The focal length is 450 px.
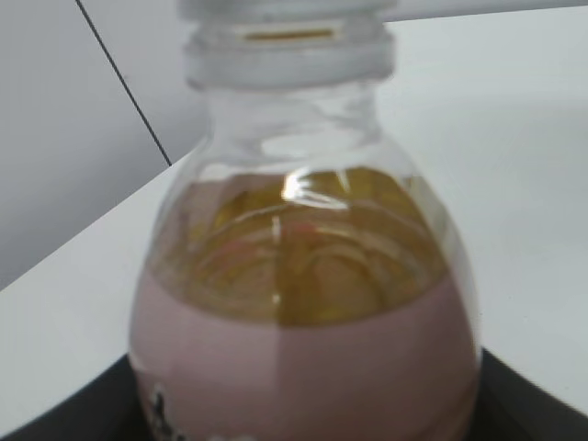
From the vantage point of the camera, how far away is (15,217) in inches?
21.16

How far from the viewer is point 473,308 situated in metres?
0.258

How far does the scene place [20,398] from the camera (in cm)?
31.3

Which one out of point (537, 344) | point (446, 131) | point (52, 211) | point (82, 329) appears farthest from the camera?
point (52, 211)

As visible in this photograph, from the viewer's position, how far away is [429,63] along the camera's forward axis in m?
0.530

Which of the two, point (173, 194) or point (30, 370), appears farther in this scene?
point (173, 194)

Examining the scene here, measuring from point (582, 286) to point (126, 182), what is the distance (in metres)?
0.556

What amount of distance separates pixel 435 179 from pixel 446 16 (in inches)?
17.02

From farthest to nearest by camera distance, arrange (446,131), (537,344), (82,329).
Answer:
(446,131) > (82,329) > (537,344)

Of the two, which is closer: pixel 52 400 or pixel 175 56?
pixel 52 400

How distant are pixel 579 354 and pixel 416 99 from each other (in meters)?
0.312

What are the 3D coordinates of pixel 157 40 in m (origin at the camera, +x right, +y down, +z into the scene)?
(-0.185, -0.223, 0.618)

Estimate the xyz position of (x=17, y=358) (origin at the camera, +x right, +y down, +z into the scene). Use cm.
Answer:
(-21.0, 11.7, 34.8)

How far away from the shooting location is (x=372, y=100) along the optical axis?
499 millimetres

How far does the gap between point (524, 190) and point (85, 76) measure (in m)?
0.504

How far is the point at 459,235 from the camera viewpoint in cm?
29.9

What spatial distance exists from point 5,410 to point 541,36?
59.3 cm

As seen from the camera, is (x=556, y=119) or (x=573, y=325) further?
(x=556, y=119)

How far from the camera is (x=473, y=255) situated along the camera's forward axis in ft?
0.932

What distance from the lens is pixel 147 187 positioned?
19.96 inches

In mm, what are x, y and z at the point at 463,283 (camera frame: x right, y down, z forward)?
(102, 47, 273)

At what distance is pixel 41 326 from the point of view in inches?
14.57

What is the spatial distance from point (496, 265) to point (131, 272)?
0.939 feet
